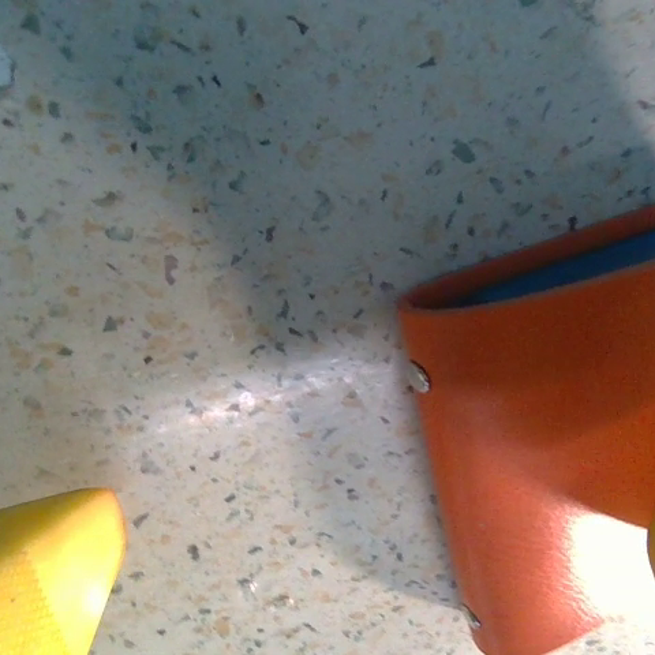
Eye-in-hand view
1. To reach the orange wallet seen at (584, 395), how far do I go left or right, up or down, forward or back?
1.5 inches right, 0.6 inches up, 0.7 inches forward
